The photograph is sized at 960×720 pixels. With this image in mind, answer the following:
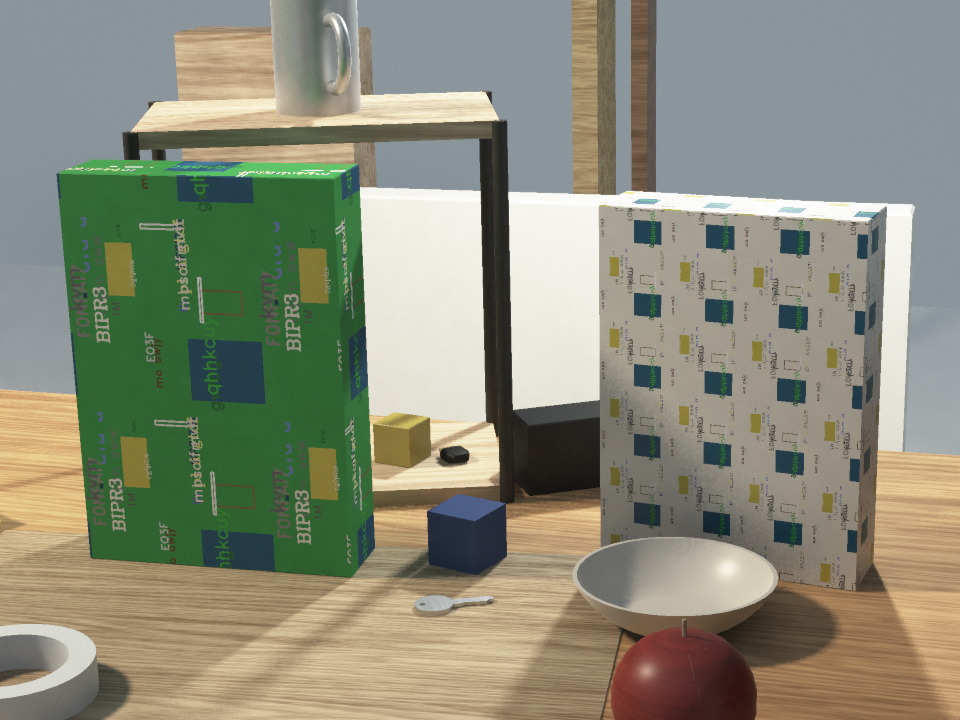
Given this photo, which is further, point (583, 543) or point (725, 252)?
point (583, 543)

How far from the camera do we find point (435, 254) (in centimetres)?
255.6

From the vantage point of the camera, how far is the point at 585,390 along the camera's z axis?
8.354 ft

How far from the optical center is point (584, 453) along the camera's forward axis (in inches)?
57.49

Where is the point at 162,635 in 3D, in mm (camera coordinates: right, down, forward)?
(-213, 185, 1212)

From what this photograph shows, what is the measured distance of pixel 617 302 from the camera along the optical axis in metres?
1.274

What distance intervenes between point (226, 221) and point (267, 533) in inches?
9.03

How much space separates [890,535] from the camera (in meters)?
1.357

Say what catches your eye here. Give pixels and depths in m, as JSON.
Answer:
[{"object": "plug", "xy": [454, 454], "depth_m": 1.493}, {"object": "bowl", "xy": [675, 583], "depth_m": 1.256}]

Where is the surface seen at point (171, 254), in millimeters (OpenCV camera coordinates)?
(-216, -74, 1264)

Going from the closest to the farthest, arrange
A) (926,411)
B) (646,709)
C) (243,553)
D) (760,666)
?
1. (646,709)
2. (760,666)
3. (243,553)
4. (926,411)

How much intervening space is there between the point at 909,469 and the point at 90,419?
2.185 feet

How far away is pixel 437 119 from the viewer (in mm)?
1376

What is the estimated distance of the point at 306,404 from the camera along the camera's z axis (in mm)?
1270

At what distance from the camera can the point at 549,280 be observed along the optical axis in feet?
8.260

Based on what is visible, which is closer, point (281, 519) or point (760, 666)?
point (760, 666)

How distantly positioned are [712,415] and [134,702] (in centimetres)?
44.0

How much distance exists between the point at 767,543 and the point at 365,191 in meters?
1.417
